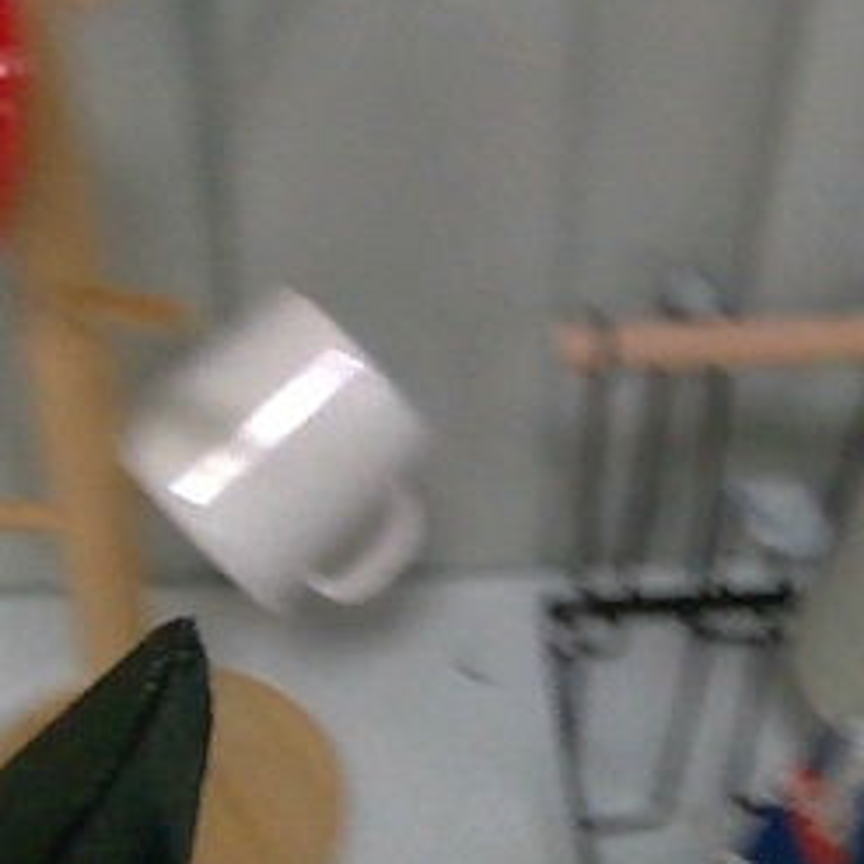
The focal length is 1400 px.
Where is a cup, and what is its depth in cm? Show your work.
Location: (278, 445)
Endpoints: (201, 552), (386, 381)
Apparent size = √((386 - 201)² + (552 - 381)²) = 252 px
Physical size ≈ 6.6 cm
Distance = focal length · physical size / apparent size = 1400 · 6.6 / 252 = 36.7 cm
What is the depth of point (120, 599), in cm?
37.9
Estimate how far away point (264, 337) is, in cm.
38.2
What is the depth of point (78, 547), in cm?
36.4
